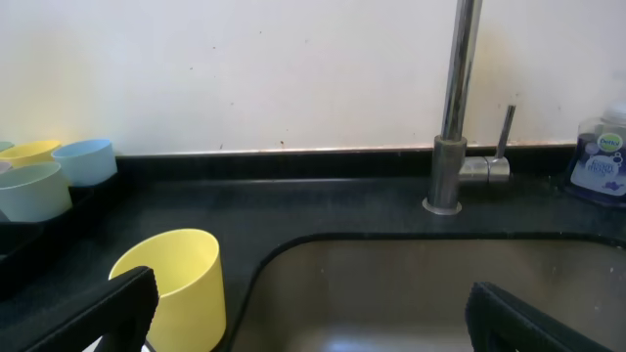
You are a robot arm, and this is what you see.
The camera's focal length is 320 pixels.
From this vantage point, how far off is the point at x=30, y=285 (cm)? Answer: 33.4 centimetres
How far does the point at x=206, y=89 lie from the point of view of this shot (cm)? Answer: 46.8 centimetres
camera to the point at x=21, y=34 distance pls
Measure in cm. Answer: 45.1 centimetres
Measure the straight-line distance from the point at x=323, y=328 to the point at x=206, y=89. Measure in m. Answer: 0.368 metres
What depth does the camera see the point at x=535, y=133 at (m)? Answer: 0.461 metres
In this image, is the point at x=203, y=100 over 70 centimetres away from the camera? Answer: no
